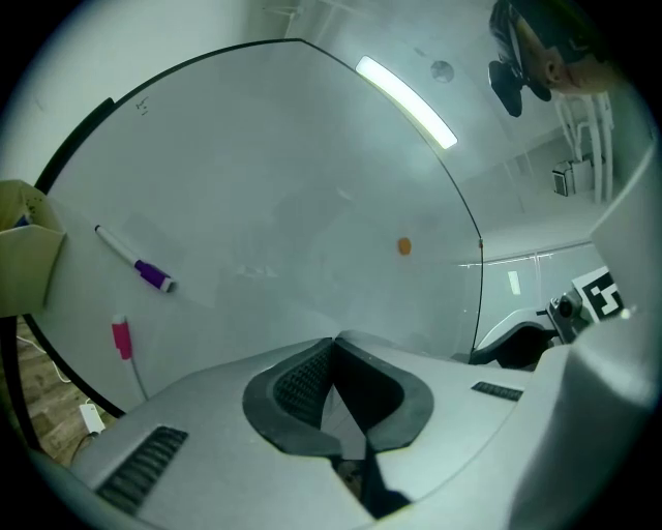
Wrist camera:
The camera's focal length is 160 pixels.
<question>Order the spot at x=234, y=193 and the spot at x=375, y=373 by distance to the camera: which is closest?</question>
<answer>Going with the spot at x=375, y=373.</answer>
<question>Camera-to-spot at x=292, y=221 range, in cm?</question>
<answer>The depth is 18.4 centimetres.</answer>
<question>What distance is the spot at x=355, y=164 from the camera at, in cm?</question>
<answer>Looks like 24.2 centimetres.</answer>
